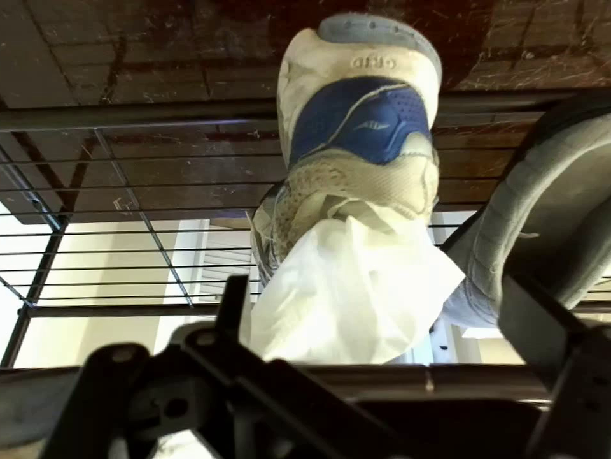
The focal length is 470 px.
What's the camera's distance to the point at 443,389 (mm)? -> 194 millimetres.
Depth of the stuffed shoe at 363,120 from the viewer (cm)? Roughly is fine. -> 21 centimetres.
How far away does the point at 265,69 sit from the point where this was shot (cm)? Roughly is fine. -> 45 centimetres.
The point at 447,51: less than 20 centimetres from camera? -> No.
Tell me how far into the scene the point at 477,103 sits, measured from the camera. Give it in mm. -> 293 millimetres.
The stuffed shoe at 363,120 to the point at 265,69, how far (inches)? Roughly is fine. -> 10 inches.
